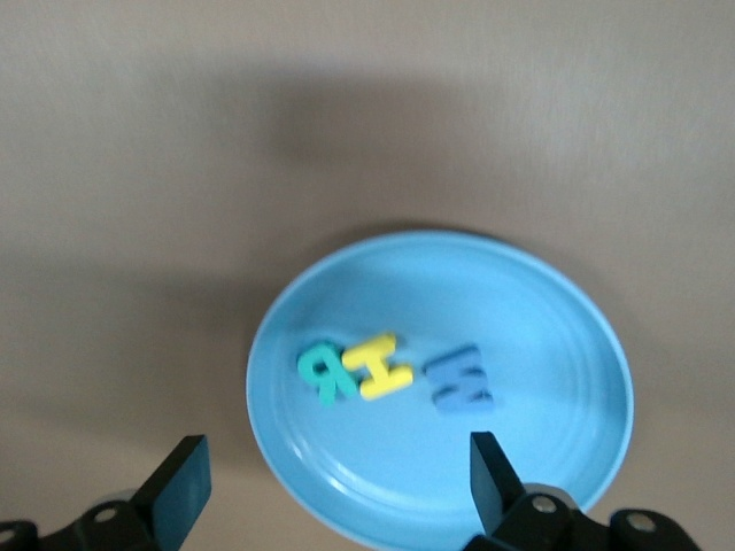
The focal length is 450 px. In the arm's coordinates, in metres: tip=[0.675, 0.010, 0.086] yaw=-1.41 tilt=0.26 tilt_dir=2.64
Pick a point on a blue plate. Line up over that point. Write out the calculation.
Blue plate: at (379, 467)
Spot straight below the gripper: (371, 344)
Offset right in the picture ≈ 0.003 m
Offset up in the picture ≈ -0.085 m
Picture right, in the arm's axes = (cos(yaw), sin(yaw)) = (cos(-1.41), sin(-1.41)) = (0.160, -0.987)
Picture up, in the arm's axes = (-sin(yaw), cos(yaw)) = (0.987, 0.160)
Move = offset right × picture right + offset up × picture up = 0.003 × (0.160, -0.987) + (-0.085) × (0.987, 0.160) = (-0.083, -0.017) m
Goal = tip + move = (0.675, 0.010) + (-0.083, -0.017) = (0.592, -0.007) m
Length of the move = √((-0.083)² + (-0.017)²) = 0.085 m
Lined up already (within 0.02 m)? 0.085 ≥ 0.02, so no
